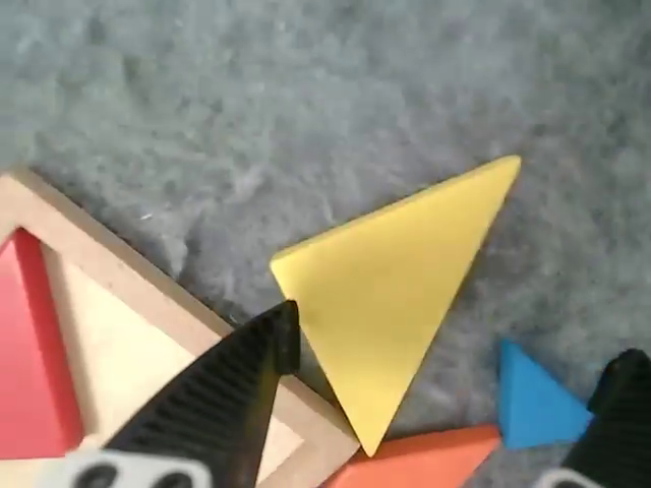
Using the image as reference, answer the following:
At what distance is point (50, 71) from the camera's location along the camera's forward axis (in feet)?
0.386

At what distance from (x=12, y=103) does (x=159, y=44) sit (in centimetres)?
4.2

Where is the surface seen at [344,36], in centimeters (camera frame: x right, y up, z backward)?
(0.2, 5.3, -11.6)

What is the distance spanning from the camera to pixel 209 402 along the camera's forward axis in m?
0.090

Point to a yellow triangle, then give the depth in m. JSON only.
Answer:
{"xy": [397, 286], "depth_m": 0.128}

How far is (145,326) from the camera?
135 millimetres

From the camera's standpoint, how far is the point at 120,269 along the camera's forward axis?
0.124 meters

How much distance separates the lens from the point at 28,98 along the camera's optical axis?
0.119 meters

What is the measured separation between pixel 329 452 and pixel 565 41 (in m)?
0.133

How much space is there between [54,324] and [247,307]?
5.5cm

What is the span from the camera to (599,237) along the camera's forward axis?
0.132m

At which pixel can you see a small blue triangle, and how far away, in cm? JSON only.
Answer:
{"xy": [534, 408], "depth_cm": 13.8}

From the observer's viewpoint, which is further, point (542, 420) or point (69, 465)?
point (542, 420)

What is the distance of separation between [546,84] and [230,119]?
8.3 cm

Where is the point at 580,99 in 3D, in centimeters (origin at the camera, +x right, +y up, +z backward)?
(6.5, 3.8, -12.1)

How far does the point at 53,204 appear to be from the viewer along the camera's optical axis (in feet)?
0.393

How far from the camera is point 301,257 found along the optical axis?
12.6 cm

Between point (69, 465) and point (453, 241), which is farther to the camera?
point (453, 241)

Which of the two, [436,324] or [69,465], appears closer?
[69,465]
